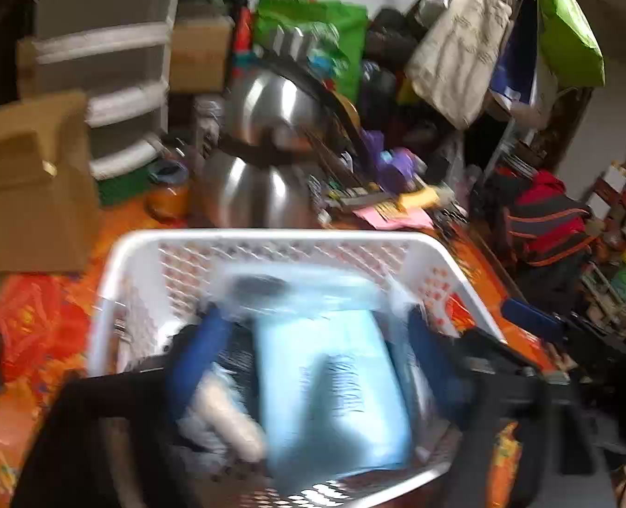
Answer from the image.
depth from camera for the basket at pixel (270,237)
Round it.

~0.24 m

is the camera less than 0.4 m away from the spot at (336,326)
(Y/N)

Y

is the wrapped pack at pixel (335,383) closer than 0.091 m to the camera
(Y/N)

N

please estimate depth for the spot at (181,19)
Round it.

~0.49 m

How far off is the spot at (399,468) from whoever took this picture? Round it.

~0.13 m

